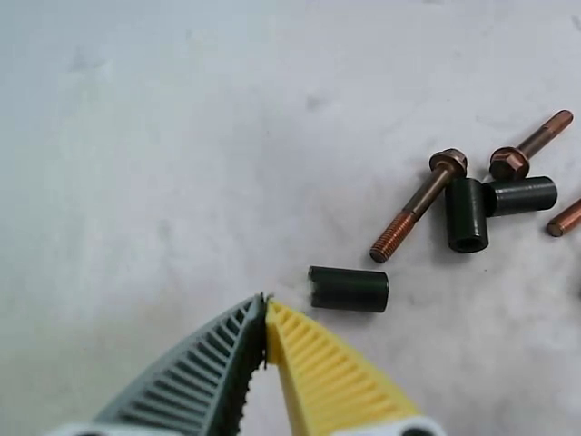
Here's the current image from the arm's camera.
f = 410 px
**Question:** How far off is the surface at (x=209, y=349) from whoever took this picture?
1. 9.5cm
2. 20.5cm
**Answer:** 1. 9.5cm

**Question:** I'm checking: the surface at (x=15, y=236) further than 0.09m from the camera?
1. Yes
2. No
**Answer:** 1. Yes

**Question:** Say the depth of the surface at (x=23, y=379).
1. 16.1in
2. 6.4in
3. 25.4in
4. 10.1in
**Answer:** 2. 6.4in

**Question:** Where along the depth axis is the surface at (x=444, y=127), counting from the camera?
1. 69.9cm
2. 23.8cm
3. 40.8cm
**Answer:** 2. 23.8cm

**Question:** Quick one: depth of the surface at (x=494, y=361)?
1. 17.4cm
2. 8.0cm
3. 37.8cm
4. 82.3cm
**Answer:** 1. 17.4cm

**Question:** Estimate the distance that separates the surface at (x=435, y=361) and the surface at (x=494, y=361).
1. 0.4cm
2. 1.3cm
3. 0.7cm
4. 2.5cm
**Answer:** 4. 2.5cm

